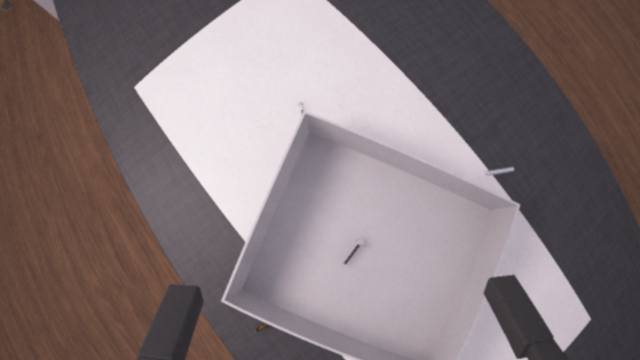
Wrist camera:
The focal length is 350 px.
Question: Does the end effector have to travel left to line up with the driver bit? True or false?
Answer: False.

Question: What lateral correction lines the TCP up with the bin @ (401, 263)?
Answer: Right by 3.1 inches.

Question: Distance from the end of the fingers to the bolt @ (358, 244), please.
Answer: 9.7 inches.

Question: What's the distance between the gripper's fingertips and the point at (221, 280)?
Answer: 11.3 inches.

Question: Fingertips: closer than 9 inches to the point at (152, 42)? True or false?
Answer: False.

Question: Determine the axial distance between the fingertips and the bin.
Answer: 7.9 inches.

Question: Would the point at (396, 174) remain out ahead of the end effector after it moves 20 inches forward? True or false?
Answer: False.

